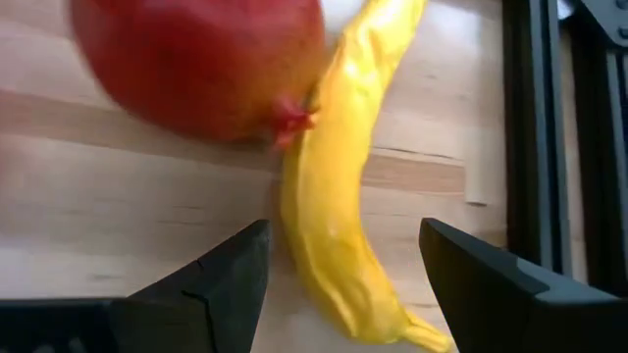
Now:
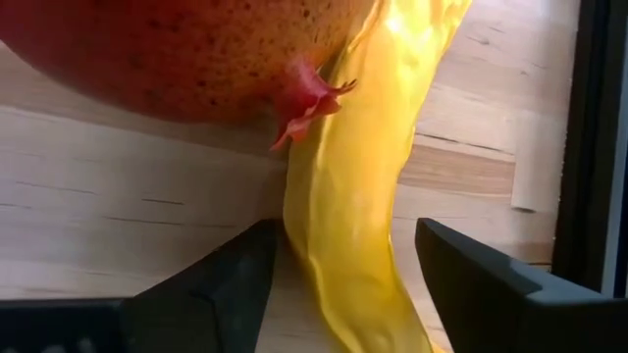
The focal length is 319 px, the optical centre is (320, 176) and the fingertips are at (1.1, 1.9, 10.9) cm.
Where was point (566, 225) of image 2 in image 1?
[512, 214]
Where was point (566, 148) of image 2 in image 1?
[507, 154]
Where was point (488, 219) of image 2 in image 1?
[448, 213]
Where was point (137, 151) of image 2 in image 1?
[170, 170]
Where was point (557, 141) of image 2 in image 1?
[499, 149]
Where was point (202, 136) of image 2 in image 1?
[216, 158]
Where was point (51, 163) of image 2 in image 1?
[108, 181]
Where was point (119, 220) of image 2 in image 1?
[154, 221]
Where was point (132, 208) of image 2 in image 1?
[165, 212]
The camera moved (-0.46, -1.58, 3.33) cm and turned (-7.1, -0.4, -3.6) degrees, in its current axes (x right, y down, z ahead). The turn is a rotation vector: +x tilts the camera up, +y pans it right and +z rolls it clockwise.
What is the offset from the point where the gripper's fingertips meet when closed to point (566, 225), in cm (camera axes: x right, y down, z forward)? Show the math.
Match in image 1: (512, 214)
Lens distortion: small
Without the rotation = (512, 214) rotated by (7.1, 0.4, 3.6) degrees = (512, 186)
Shift in x = 512 - 566 = -54 px
Pixels from centre = 512 - 320 = 192 px
Depth = (focal length * move right - pixels from centre * move ahead) / shift = (319 * (-0.46) - 192 * 3.33) / (-54) = (-146.74 - 639.36) / (-54) = -786.1 / (-54) = 14.6 cm
Right of the camera = (x - centre x) * depth / focal length = (566 - 320) * 14.6 / 319 = 11.3 cm
Down from the camera = (y - centre y) * depth / focal length = (225 - 176) * 14.6 / 319 = 2.2 cm
From the fingertips = (right, down, depth) - fingertips = (11.3, 2.2, 14.6) - (1.1, 1.9, 10.9) = (10.2, 0.3, 3.7) cm
Between the fingers? no
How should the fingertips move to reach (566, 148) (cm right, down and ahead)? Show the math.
Match in image 1: (507, 154)
Lens distortion: small
Without the rotation = (507, 154) rotated by (7.1, 0.4, 3.6) degrees = (515, 126)
Shift in x = 515 - 566 = -51 px
Pixels from centre = 515 - 320 = 195 px
Depth = (focal length * move right - pixels from centre * move ahead) / shift = (319 * (-0.46) - 195 * 3.33) / (-51) = (-146.74 - 649.35) / (-51) = -796.09 / (-51) = 15.6 cm
Right of the camera ~ 12.2 cm
Down from the camera ~ -1.4 cm
From the fingertips = (right, down, depth) - fingertips = (12.2, -1.4, 15.6) - (1.1, 1.9, 10.9) = (11.1, -3.3, 4.7) cm
Between the fingers? no
